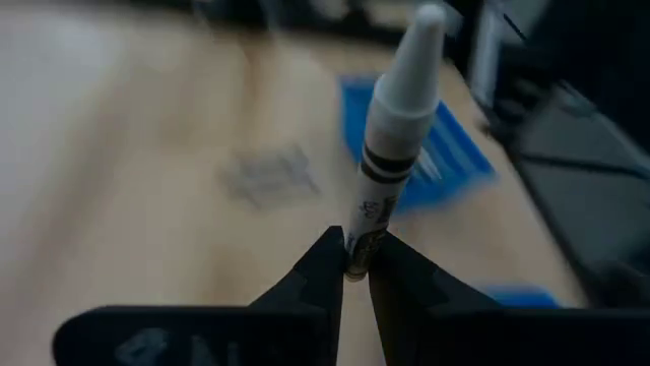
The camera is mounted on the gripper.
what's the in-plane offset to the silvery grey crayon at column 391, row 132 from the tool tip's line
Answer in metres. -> right: 0.001 metres, then up: 0.045 metres
